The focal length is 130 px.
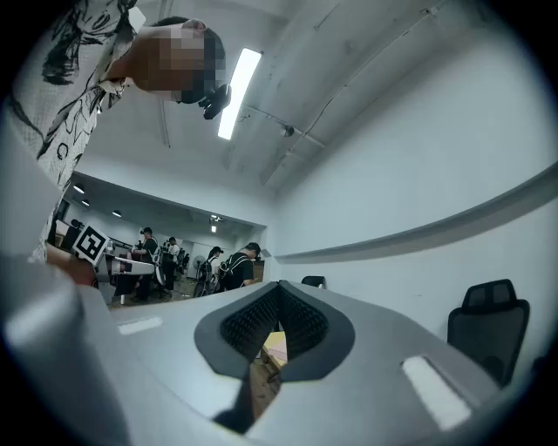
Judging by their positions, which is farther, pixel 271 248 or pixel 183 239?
pixel 183 239

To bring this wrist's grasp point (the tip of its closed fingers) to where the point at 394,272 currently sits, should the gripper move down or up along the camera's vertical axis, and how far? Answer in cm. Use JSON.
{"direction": "down", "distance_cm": 39.1}

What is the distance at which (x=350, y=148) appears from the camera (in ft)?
4.669

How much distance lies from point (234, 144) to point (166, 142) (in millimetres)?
1730

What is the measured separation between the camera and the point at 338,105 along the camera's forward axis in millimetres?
1296

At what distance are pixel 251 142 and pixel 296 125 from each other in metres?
0.862

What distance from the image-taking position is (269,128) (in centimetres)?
189.9

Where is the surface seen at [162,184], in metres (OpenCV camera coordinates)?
(-2.286, -0.705, 2.080)

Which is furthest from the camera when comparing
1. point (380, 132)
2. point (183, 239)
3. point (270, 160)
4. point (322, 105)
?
point (183, 239)

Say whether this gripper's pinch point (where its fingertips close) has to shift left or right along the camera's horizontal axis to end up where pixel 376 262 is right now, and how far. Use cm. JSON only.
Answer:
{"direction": "right", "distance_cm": 92.2}

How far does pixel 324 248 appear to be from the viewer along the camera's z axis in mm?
1487

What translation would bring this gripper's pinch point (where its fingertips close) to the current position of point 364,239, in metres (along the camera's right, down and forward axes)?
(0.792, 0.131, 0.951)

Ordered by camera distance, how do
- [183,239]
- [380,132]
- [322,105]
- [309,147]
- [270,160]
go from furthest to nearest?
[183,239] → [270,160] → [309,147] → [322,105] → [380,132]

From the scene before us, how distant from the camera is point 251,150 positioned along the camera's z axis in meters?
2.368

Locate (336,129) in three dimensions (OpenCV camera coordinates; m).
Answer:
(0.865, -1.324, 1.614)

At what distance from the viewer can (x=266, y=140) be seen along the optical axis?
214.3 cm

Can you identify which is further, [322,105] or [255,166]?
[255,166]

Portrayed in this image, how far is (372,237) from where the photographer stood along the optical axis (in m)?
0.993

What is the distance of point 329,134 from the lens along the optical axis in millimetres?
1715

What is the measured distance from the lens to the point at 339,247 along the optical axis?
1377 millimetres

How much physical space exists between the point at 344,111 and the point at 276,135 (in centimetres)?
113.3

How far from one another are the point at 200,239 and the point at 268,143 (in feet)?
14.845

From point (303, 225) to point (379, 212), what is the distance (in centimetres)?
112.6

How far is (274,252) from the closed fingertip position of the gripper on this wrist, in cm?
262.9

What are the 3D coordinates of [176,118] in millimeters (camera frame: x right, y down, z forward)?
(-1857, -1868, 1692)

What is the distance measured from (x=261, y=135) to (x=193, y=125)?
1356 mm
